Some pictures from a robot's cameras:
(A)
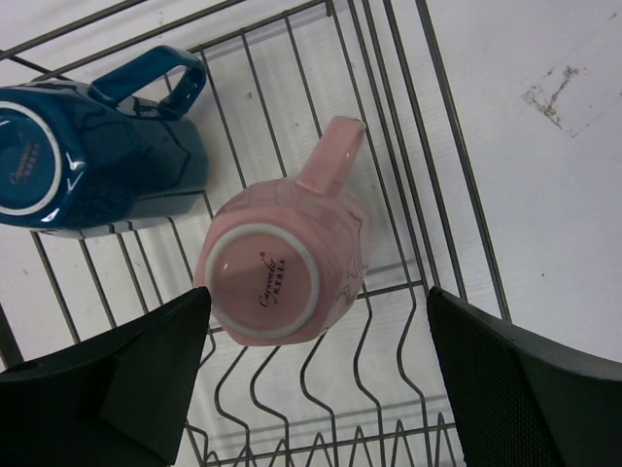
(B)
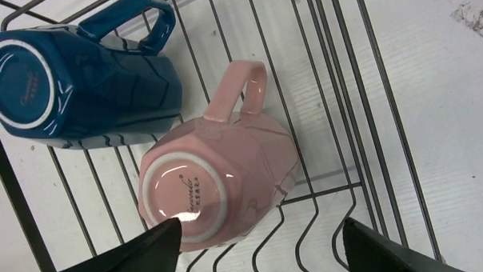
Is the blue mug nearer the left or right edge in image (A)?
left

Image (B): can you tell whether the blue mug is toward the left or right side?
left

